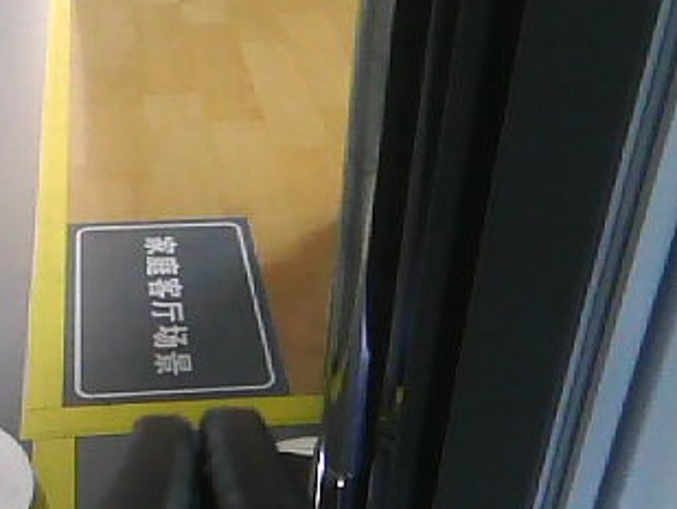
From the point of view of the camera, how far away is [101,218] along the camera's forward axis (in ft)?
6.063

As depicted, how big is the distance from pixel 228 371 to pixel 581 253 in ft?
4.085

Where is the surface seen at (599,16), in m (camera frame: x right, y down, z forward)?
(0.065, -0.060, 0.285)

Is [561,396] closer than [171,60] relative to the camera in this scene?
Yes

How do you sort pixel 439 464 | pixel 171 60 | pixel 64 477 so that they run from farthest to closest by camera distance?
1. pixel 171 60
2. pixel 64 477
3. pixel 439 464

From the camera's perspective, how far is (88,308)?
1628mm

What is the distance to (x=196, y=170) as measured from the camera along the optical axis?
200.2cm

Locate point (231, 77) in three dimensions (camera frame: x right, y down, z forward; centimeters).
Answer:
(-23.1, -38.4, 233.5)

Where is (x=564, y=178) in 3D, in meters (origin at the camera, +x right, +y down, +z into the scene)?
(0.062, -0.021, 0.311)

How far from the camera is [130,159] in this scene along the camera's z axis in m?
2.021

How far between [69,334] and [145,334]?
0.114 m

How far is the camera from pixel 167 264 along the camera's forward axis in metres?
1.734

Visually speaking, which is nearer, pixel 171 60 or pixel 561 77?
pixel 561 77

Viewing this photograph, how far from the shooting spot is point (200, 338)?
5.207 feet

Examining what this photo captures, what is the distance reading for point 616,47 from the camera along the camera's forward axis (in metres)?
0.286

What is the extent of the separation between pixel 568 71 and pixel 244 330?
4.409 ft

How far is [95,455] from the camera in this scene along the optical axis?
4.529 feet

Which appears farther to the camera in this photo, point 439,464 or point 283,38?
point 283,38

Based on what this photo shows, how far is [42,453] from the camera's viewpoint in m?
1.376

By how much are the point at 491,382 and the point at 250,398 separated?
1158 mm

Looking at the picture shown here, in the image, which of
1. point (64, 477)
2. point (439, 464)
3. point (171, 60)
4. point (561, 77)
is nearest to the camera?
point (561, 77)

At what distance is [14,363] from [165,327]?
22.8 cm

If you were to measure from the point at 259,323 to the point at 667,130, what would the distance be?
1.358 meters
